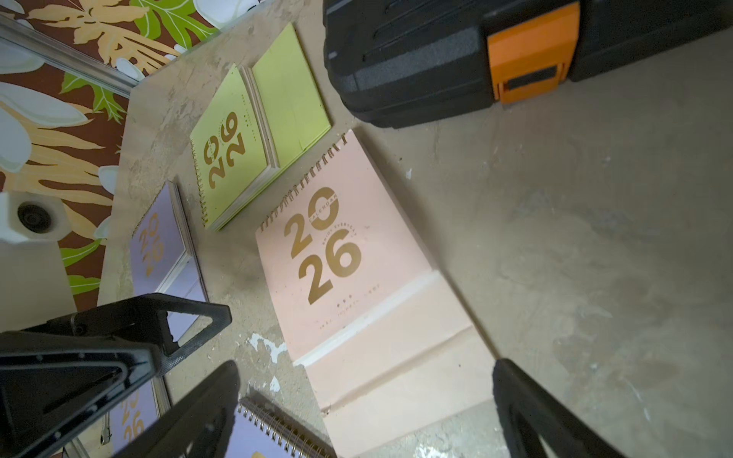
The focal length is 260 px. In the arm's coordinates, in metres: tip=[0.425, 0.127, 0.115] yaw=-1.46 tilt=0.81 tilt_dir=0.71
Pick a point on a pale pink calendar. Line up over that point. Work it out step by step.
Pale pink calendar: at (344, 261)
Where the gripper would land: (441, 328)
Gap right in the image ≈ -0.077 m
Gap up in the image ≈ 0.046 m
Image right, in the arm's axes = (cos(yaw), sin(yaw)) = (cos(-1.46), sin(-1.46)) = (0.111, -0.994)
Image up, in the arm's axes = (-sin(yaw), cos(yaw)) = (0.994, 0.111)
Move = gap right × image right + gap up × image up = -0.077 × (0.111, -0.994) + 0.046 × (0.994, 0.111) = (0.037, 0.082) m
New position = tip + move = (0.425, 0.127) + (0.037, 0.082) = (0.462, 0.209) m
Distance to move = √(0.037² + 0.082²) = 0.090 m
Lined up before moving (within 0.02 m)? 0.090 ≥ 0.02, so no
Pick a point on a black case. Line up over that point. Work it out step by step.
Black case: at (406, 58)
Where the gripper would land: (441, 328)
Gap right in the image ≈ 0.004 m
Gap up in the image ≈ 0.148 m
Image right, in the arm's axes = (cos(yaw), sin(yaw)) = (cos(-1.46), sin(-1.46)) = (0.111, -0.994)
Image up, in the arm's axes = (-sin(yaw), cos(yaw)) = (0.994, 0.111)
Move = gap right × image right + gap up × image up = 0.004 × (0.111, -0.994) + 0.148 × (0.994, 0.111) = (0.148, 0.012) m
New position = tip + move = (0.425, 0.127) + (0.148, 0.012) = (0.573, 0.139) m
Distance to move = √(0.148² + 0.012²) = 0.148 m
Lined up before moving (within 0.02 m)? 0.148 ≥ 0.02, so no
